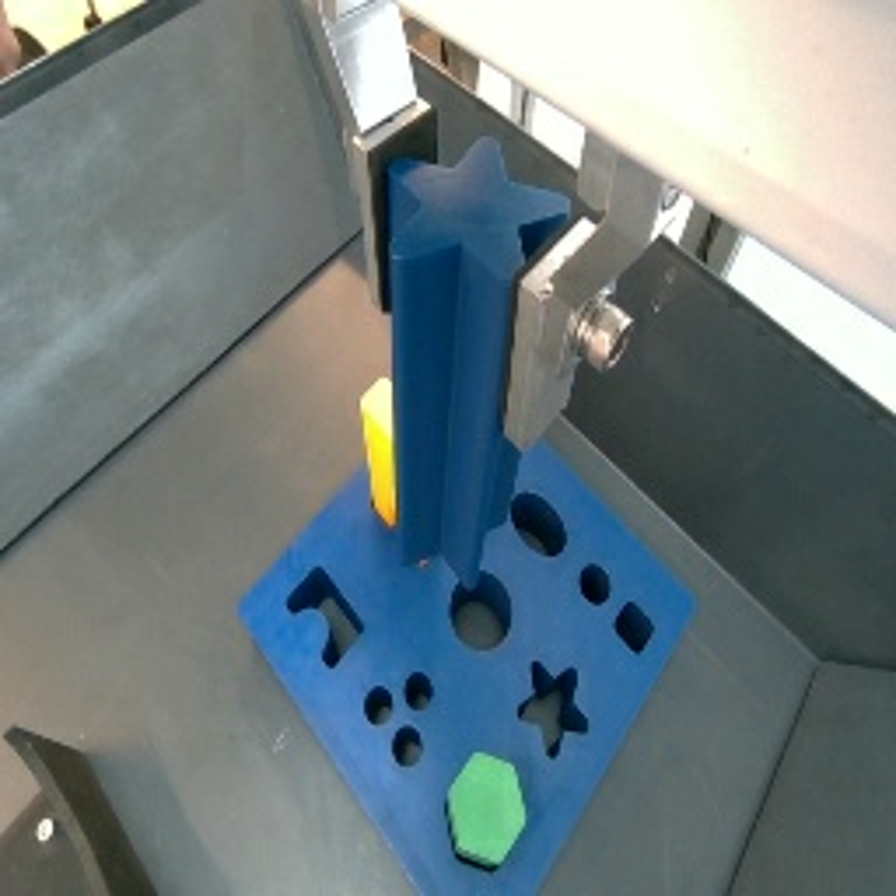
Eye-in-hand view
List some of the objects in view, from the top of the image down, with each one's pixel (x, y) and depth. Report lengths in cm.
1. yellow block: [376, 404], 32.2 cm
2. black plastic part: [747, 439], 39.1 cm
3. blue shape sorter board: [400, 673], 36.0 cm
4. black plastic part: [75, 796], 33.6 cm
5. green hexagonal block: [484, 799], 28.6 cm

